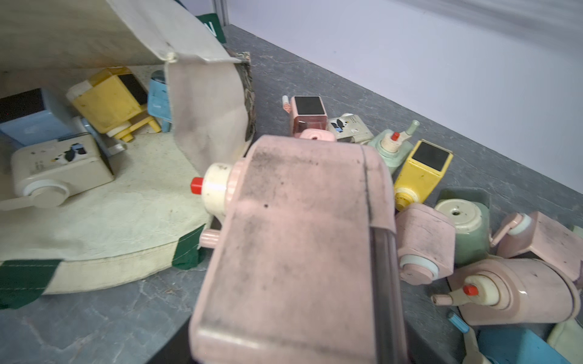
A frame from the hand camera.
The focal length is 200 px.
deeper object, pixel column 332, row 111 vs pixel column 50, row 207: Pixel column 332, row 111
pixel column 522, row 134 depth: 15.1 inches
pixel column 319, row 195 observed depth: 2.8 inches
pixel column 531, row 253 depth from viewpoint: 10.1 inches
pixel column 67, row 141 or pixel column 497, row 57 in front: Pixel column 67, row 141
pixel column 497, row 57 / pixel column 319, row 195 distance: 19.4 inches
